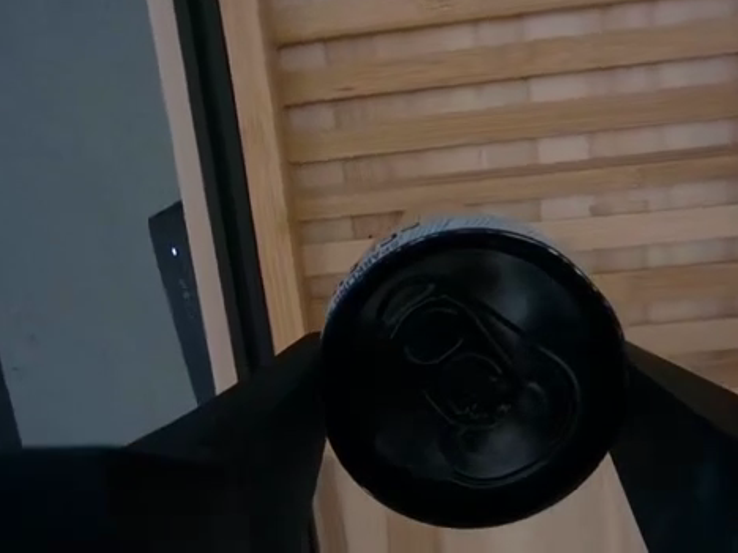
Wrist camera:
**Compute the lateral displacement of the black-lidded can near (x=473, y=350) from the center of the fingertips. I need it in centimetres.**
Left by 0.2 cm.

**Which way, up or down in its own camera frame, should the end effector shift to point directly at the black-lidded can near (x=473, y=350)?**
Up.

